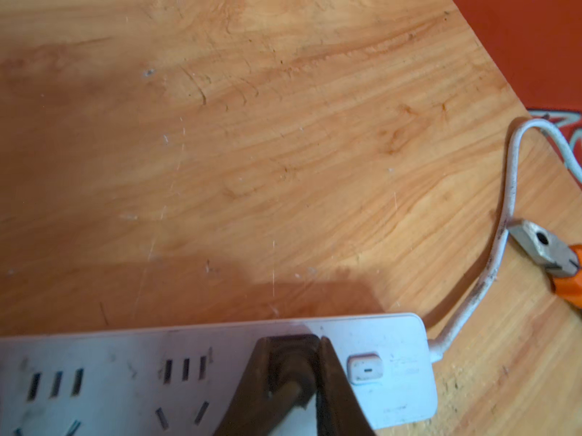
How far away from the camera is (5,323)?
112 mm

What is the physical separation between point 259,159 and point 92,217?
0.095 meters

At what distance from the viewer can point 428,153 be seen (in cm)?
19.7

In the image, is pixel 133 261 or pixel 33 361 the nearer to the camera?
pixel 33 361

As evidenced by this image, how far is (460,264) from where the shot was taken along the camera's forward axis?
7.07 inches

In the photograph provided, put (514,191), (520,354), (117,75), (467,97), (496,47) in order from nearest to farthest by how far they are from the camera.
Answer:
(117,75)
(520,354)
(514,191)
(467,97)
(496,47)

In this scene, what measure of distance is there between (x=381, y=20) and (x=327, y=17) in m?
0.056

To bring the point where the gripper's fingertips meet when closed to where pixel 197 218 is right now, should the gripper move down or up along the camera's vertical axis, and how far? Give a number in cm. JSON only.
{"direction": "up", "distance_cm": 4.8}

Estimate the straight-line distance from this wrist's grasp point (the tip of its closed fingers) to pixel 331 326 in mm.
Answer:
25

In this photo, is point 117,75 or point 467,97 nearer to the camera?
point 117,75

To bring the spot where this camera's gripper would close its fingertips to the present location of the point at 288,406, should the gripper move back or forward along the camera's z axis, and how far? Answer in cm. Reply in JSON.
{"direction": "back", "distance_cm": 2.8}

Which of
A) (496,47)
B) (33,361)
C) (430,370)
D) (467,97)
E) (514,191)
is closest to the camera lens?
(33,361)

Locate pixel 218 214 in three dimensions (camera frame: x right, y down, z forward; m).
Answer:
(-0.043, -0.002, 0.146)

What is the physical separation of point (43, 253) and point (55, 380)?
0.198 ft

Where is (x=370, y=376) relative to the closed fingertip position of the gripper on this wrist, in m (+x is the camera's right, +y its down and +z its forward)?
(0.034, 0.018, 0.015)

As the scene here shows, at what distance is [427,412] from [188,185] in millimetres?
165

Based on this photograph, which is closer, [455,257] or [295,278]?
[295,278]

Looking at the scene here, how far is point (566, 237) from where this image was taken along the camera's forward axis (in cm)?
21.1

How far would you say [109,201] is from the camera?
0.438ft

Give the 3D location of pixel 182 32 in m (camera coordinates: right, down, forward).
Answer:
(-0.075, -0.120, 0.168)

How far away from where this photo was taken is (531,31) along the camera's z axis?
258 mm

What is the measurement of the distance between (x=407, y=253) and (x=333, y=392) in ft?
0.410

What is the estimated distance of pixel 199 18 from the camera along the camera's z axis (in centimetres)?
17.4

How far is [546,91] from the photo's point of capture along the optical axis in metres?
0.268

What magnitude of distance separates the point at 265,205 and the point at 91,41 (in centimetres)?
14.3

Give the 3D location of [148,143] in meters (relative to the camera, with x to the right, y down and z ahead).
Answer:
(-0.084, -0.041, 0.146)

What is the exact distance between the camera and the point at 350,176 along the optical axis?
6.86 inches
